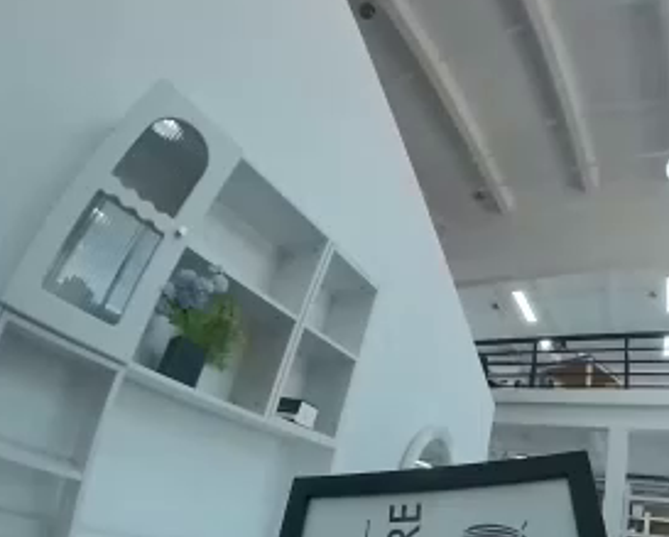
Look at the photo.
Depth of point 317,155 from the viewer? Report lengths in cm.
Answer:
177.8 centimeters
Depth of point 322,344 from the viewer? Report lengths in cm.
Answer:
128.6 centimeters
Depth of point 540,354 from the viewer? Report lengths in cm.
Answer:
482.0 centimeters
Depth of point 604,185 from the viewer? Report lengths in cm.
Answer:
529.6 centimeters
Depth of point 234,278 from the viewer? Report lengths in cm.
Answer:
107.6 centimeters
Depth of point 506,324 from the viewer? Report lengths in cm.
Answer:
627.5 centimeters
